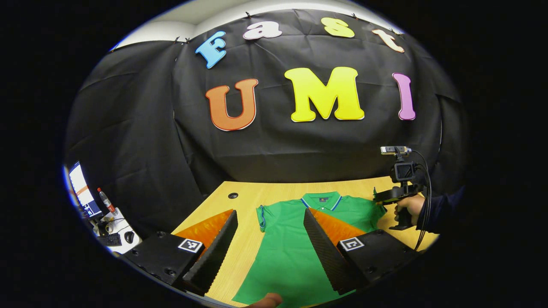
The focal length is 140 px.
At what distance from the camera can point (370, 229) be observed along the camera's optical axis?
291 millimetres

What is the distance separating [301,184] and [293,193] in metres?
0.087

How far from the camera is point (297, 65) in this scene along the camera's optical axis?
0.482 meters

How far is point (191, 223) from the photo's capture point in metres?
0.427

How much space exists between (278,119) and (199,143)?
46.9 cm

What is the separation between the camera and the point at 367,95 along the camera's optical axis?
446mm

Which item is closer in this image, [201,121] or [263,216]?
[263,216]

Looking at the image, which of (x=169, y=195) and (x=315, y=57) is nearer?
(x=315, y=57)

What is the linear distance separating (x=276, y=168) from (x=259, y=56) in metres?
0.666

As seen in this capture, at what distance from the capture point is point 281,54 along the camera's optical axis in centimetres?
47.8

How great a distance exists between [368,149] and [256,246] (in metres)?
0.644

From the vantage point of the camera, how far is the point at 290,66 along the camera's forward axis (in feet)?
1.610

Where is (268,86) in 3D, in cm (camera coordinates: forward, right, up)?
(55.2, -2.1, 36.6)

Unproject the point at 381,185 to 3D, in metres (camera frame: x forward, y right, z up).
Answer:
(0.501, 0.532, -0.161)

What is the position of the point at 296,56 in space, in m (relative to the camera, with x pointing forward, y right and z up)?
(0.468, 0.108, 0.531)

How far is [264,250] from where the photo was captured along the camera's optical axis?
1.041ft

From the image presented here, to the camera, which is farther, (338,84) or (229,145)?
(229,145)

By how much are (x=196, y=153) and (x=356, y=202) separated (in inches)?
34.79

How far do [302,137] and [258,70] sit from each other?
16.87 inches

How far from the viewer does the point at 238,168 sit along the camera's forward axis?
0.723 metres

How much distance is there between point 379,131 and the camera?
483 mm
